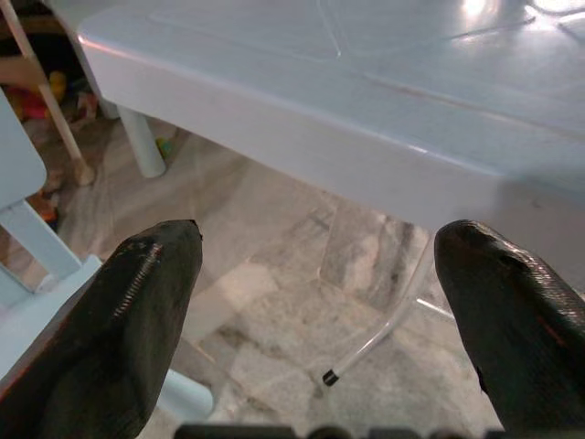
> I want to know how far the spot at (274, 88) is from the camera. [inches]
6.4
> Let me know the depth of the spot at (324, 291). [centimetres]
93.6
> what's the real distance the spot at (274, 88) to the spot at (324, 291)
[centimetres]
81.1
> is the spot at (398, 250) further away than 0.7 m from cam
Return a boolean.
True
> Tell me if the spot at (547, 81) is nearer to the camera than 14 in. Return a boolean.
True
